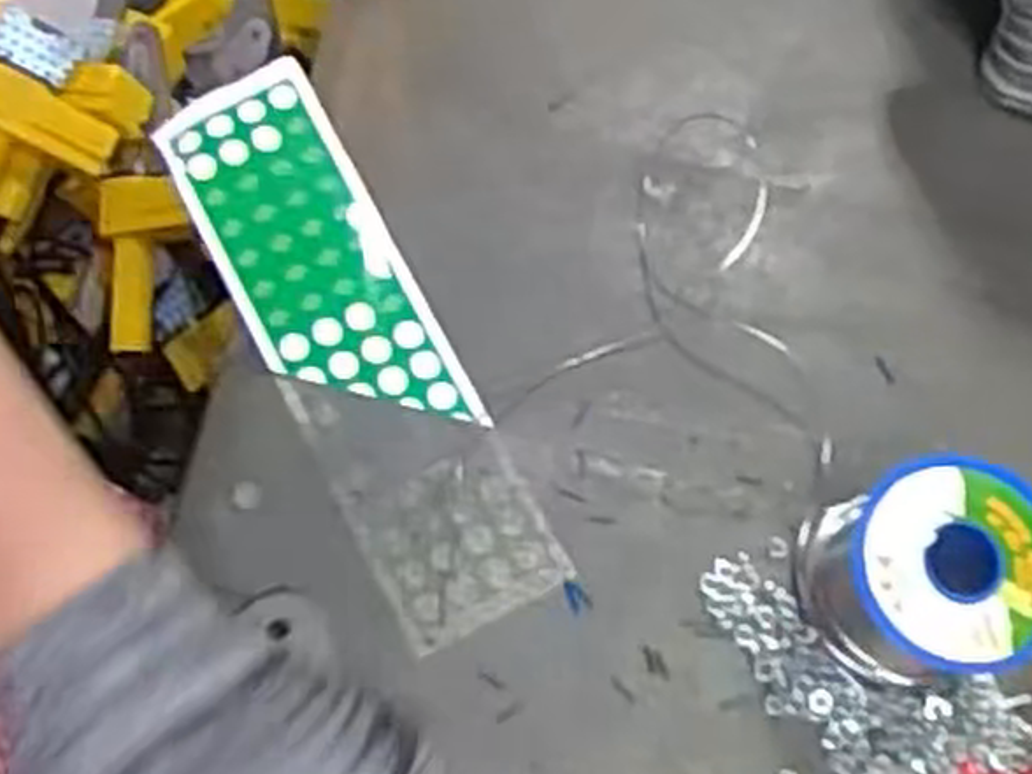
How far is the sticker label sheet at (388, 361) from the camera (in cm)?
48.4
